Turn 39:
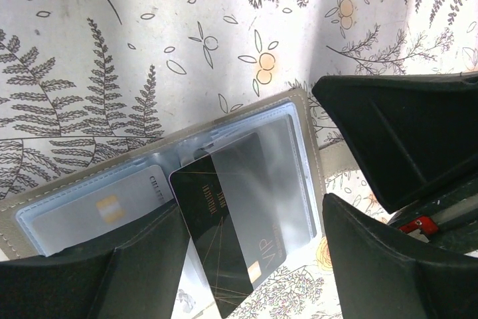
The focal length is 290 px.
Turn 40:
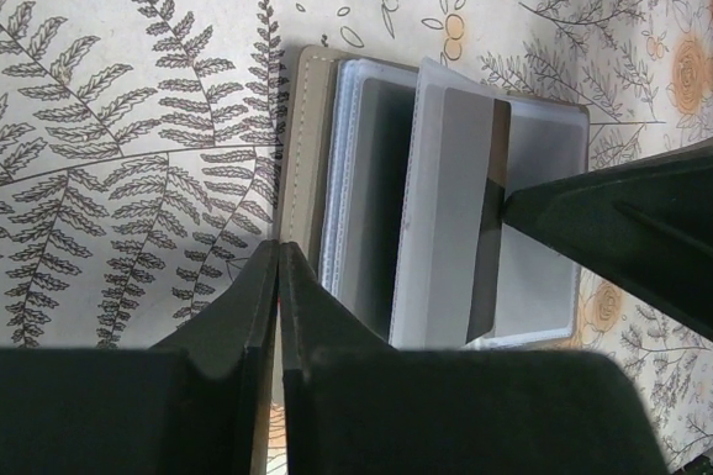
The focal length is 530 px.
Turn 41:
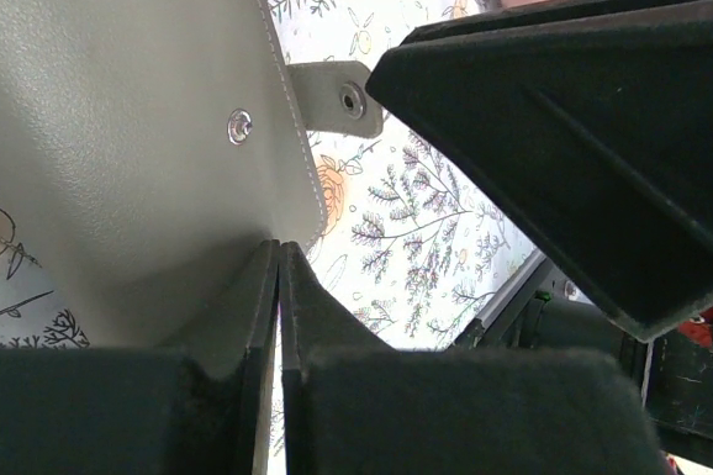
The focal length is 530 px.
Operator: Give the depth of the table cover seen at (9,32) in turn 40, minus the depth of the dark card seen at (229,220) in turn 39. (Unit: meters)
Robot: -0.037 m
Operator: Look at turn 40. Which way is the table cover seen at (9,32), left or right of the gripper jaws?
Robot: left
